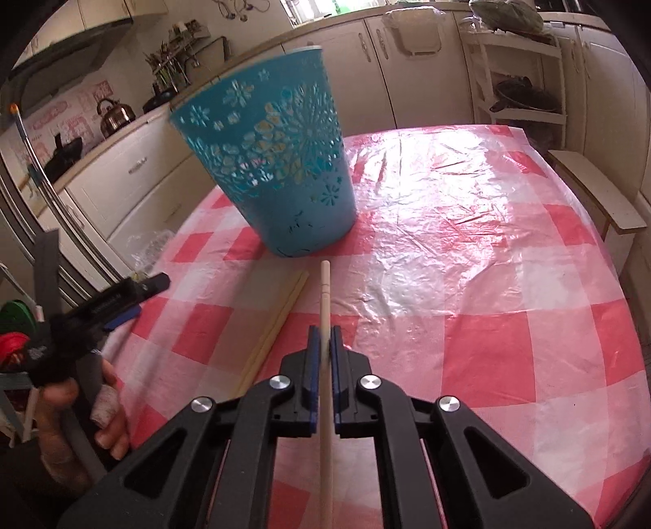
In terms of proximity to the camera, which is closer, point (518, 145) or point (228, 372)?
point (228, 372)

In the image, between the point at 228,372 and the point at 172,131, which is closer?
the point at 228,372

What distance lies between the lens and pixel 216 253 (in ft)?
0.90

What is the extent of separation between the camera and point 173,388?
0.534 ft

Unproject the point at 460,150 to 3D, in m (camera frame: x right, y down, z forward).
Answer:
(0.171, -0.155, 0.257)

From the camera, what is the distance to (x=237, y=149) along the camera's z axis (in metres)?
0.14

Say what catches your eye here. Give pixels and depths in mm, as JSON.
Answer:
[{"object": "basket", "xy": [276, 163], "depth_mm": 152}]

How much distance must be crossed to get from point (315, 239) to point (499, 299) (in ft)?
0.49

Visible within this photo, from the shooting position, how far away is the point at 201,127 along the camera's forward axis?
12.6 cm

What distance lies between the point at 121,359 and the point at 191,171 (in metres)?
1.35

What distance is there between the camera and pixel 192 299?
9.15 inches

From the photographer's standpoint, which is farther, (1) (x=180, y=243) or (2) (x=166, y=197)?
(2) (x=166, y=197)

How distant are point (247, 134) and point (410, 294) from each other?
146 mm

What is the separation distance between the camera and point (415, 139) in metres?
0.31

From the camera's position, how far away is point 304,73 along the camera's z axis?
121 mm

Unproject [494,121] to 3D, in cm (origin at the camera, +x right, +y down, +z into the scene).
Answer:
(60.1, -53.6, 61.5)

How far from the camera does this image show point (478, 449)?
0.155ft

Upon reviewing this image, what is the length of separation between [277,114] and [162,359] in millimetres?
225
